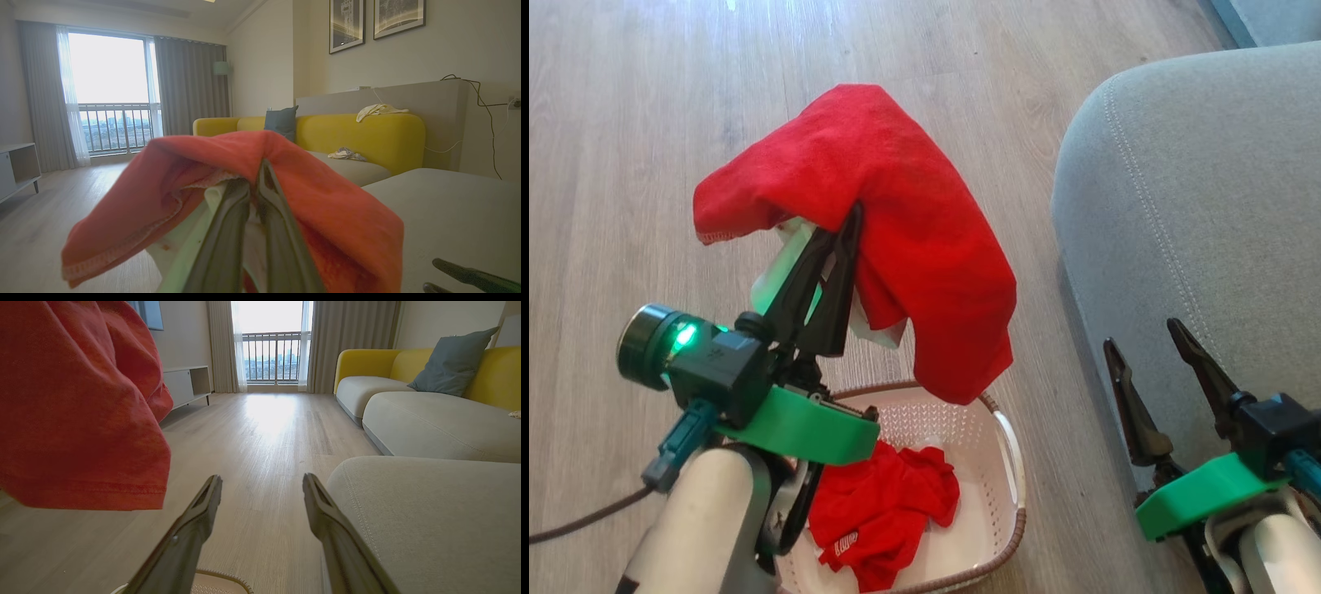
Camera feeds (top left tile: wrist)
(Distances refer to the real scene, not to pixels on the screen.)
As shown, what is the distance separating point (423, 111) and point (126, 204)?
1722 mm

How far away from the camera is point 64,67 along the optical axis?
2.504 meters

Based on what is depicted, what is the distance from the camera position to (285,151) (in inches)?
4.35

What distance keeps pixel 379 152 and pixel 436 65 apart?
0.859 meters

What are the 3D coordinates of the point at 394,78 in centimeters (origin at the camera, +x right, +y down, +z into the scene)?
(118.7, -53.9, 171.5)

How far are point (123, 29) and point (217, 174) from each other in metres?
3.750

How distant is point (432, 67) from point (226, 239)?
2.021 metres

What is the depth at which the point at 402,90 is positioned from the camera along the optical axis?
56.06 inches

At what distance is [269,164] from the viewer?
9.6 cm

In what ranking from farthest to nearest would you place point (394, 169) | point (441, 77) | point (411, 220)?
point (441, 77) → point (394, 169) → point (411, 220)

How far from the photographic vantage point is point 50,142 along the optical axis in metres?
2.485

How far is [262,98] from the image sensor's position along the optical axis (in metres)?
3.010

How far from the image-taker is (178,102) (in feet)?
11.329

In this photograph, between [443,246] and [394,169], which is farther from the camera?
[394,169]

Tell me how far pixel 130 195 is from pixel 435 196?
93.7 centimetres

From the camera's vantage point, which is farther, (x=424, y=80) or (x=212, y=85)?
(x=212, y=85)

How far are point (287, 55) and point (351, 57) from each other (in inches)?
31.01

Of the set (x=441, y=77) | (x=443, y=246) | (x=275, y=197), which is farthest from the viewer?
(x=441, y=77)

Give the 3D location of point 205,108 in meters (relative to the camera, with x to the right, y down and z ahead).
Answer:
(-0.995, -0.600, 3.727)

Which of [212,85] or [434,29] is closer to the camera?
[434,29]

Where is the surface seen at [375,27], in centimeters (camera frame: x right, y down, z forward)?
(106.7, -103.6, 178.4)

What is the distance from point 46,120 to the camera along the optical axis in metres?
2.444

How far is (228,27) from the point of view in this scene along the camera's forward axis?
11.853ft
